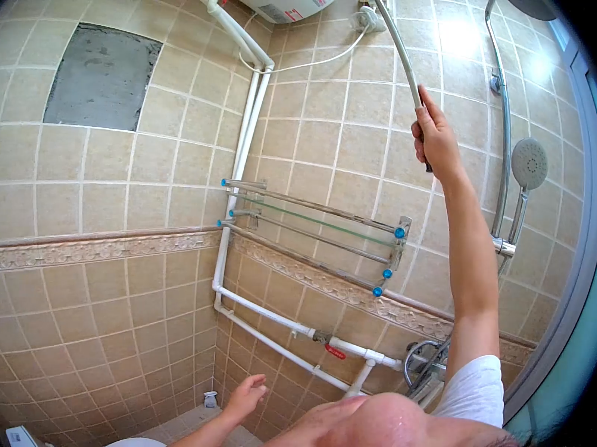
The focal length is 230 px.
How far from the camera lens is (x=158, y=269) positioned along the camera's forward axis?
2.247 feet

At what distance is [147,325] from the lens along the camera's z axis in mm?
670

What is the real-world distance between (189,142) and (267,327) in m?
0.755

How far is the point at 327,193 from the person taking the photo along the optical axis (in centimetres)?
70.4

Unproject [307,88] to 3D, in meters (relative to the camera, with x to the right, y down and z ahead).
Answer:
(0.042, -0.468, 0.697)

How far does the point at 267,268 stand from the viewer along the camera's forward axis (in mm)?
832

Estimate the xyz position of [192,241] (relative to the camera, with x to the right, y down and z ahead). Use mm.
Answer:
(-390, 68, 782)

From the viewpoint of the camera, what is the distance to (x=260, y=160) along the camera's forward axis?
819 millimetres

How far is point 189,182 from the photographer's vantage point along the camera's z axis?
2.323 feet

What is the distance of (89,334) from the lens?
466mm

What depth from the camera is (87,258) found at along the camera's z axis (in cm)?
45.2

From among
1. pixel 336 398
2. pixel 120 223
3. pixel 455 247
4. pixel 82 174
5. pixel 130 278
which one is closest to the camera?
pixel 455 247

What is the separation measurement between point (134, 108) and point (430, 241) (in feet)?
2.968

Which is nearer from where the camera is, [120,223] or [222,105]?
[120,223]

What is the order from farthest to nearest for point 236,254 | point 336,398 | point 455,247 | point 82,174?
point 236,254
point 336,398
point 82,174
point 455,247

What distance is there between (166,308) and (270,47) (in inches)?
45.50

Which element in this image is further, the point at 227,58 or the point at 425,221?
the point at 227,58

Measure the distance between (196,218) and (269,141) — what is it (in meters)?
0.387

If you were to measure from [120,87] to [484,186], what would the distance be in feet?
3.352

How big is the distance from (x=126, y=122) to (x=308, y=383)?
1.085 metres

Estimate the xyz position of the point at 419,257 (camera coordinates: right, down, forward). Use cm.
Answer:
(33.9, 9.2, 56.6)

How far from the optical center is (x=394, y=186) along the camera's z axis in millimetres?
601

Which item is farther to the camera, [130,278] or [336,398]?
[336,398]
